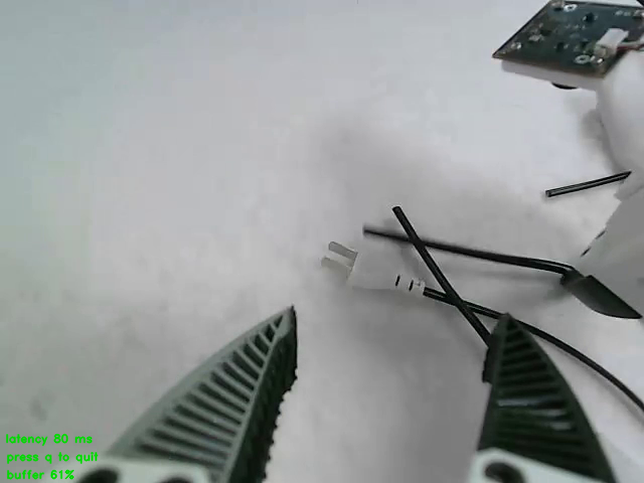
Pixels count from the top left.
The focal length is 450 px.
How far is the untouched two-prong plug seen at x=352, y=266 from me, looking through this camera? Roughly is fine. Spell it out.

Twenty-five centimetres

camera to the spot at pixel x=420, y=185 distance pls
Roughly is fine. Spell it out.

Twenty-seven centimetres

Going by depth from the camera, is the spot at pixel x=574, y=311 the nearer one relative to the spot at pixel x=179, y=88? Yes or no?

Yes

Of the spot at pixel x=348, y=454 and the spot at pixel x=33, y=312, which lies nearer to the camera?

The spot at pixel x=348, y=454

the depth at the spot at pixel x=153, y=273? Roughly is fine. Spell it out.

Twenty-five centimetres

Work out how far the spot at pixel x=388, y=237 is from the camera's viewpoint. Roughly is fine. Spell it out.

Twenty-five centimetres

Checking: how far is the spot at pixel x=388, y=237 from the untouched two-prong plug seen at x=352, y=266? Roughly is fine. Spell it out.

Three centimetres

